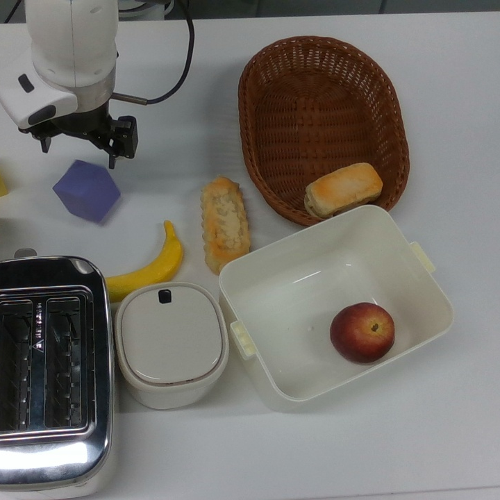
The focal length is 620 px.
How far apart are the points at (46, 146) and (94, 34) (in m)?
0.284
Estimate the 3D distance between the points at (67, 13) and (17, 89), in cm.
13.0
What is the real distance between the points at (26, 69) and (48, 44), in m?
0.077
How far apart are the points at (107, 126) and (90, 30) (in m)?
0.197
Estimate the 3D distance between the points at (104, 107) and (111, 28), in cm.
13.7
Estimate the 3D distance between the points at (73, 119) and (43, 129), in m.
0.098
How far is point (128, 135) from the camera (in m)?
0.751
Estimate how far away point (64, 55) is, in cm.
58.3
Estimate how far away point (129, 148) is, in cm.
77.8
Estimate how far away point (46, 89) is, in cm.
63.4
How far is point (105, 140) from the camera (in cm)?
78.0
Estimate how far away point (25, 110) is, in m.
0.634
